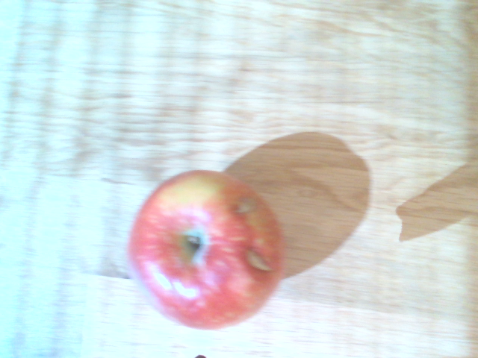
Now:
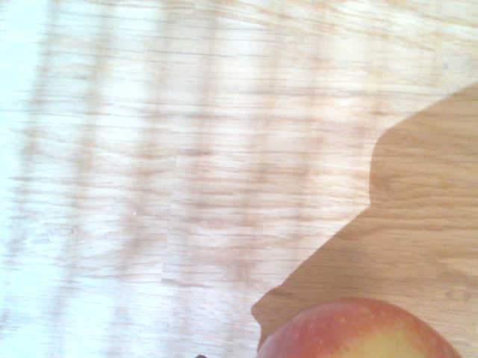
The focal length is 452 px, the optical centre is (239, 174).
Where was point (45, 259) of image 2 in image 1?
[24, 164]
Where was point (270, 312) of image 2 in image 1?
hidden
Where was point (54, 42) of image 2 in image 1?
[27, 27]
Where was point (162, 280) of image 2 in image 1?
[101, 179]
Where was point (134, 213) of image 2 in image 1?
[81, 135]
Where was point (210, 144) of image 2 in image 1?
[129, 90]
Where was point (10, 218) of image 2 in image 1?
[2, 137]
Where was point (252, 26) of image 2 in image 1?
[155, 12]
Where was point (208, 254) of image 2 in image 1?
[129, 160]
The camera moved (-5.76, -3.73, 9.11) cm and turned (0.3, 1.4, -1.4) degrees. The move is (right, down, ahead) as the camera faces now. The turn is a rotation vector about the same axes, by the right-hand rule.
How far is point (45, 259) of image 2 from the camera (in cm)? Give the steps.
Same point in image 1: (24, 164)
Lens distortion: small
With the camera's turn undone = (24, 164) rotated by (-0.3, -1.4, 1.4) degrees = (11, 161)
Parallax in y = 161 - 259 = -98 px
Pixels from centre = 161 - 174 = -13 px
Depth = (focal length × move down - pixels from centre × move ahead) / parallax = (452 × (-3.73) - (-13) × 9.11) / (-98) = (-1685.96 - (-118.43)) / (-98) = -1567.53 / (-98) = 16.0 cm
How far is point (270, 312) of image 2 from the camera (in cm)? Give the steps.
Same point in image 1: hidden, so can't triangulate
Estimated depth ≈ 16.6 cm
